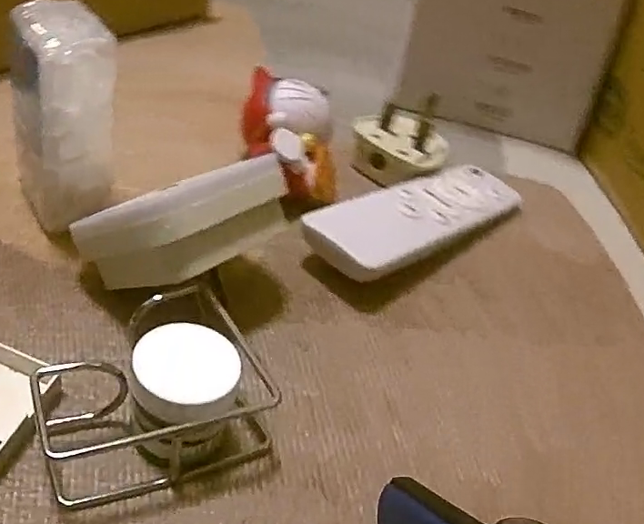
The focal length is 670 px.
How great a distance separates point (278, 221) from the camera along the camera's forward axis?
0.237 metres

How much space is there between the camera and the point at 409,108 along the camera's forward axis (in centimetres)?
42.7

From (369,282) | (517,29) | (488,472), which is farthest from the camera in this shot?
(517,29)

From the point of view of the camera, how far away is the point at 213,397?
0.578 feet

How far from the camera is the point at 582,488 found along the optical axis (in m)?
0.219

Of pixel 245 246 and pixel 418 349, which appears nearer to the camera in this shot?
pixel 245 246

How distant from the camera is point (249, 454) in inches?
7.82

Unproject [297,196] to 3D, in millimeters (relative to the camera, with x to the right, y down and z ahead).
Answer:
(-10, -29, 303)

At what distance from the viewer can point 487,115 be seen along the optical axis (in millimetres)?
428

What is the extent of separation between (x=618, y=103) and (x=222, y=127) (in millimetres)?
248

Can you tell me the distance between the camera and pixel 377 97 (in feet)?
1.426

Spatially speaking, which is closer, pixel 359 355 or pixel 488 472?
pixel 488 472

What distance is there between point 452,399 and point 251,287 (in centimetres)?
8.7

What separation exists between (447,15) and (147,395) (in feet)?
1.017

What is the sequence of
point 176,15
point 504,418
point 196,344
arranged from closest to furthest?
1. point 196,344
2. point 504,418
3. point 176,15

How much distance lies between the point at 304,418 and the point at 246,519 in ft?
0.144

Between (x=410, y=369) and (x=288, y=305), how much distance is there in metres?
0.052

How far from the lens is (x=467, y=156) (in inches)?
15.66

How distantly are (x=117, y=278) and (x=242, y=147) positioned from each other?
0.456 feet

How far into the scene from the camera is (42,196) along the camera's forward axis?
25.0 centimetres

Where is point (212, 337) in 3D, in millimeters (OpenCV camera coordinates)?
(-31, 21, 192)

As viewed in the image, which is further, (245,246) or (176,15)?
(176,15)

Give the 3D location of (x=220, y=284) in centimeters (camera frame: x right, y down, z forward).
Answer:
(-3.8, 0.8, 25.5)
